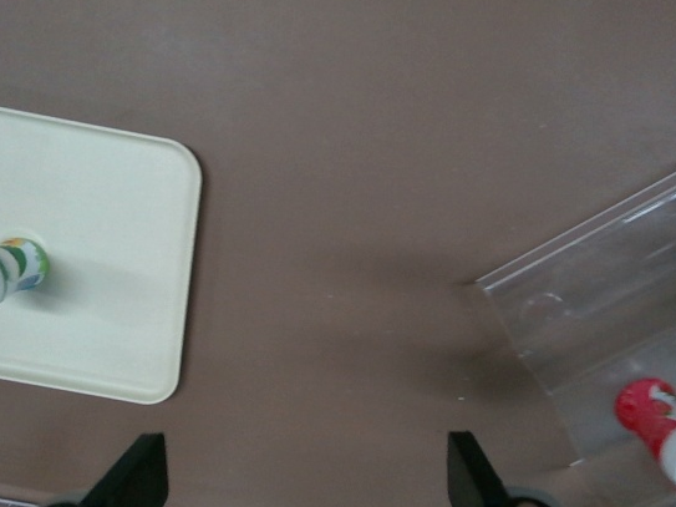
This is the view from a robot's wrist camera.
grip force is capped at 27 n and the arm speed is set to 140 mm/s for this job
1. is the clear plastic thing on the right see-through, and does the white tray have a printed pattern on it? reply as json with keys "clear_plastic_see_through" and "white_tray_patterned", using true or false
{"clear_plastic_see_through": true, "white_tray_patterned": false}
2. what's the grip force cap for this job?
27 n
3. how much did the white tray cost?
can't tell from the photo
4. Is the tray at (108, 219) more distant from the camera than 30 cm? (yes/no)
Yes.
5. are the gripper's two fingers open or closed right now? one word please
open
